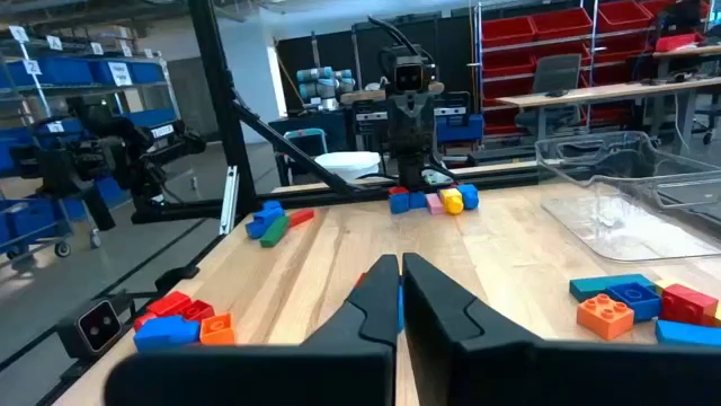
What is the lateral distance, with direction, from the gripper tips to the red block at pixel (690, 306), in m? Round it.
0.27 m right

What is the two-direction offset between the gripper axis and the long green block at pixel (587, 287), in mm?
222 mm right / 156 mm down

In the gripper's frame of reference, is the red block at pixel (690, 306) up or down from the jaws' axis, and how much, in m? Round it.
0.14 m down

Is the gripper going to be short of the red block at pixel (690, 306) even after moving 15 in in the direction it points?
no

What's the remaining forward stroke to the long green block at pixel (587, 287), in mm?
227 mm

